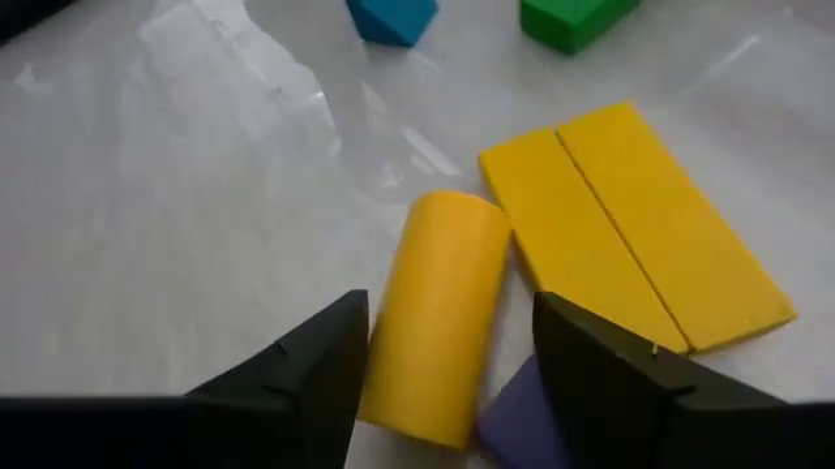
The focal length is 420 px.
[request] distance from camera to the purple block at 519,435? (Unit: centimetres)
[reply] Approx. 9.3 centimetres.
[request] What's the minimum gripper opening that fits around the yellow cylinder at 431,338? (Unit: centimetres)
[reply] Approx. 2.8 centimetres.
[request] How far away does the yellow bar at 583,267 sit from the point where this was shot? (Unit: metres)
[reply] Approx. 0.109 metres.
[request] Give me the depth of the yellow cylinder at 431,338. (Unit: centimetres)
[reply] Approx. 9.7 centimetres.
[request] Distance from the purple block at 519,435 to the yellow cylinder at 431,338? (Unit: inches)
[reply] Approx. 1.1 inches.
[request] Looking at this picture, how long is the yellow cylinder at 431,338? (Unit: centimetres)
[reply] Approx. 5.9 centimetres.
